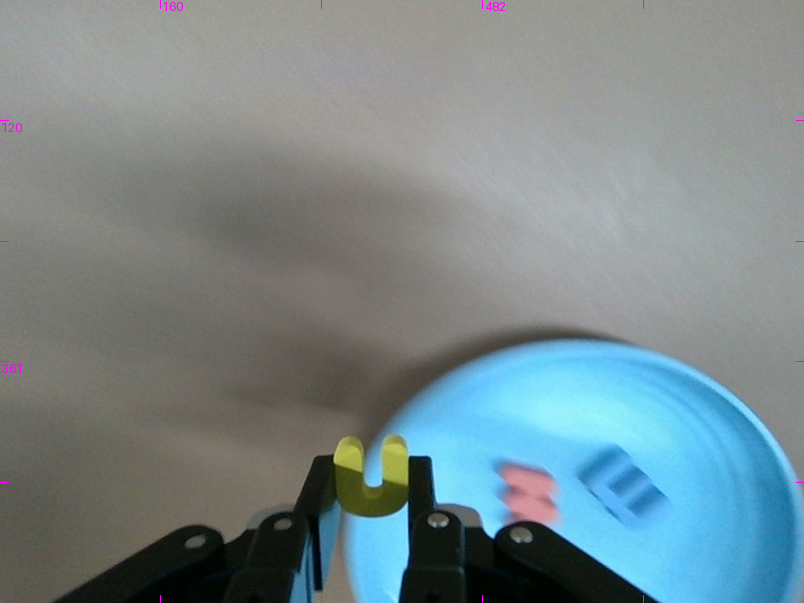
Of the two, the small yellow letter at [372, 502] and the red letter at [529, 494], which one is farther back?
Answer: red letter
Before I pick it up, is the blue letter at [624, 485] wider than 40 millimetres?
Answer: nope
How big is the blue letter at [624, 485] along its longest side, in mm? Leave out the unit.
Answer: 36
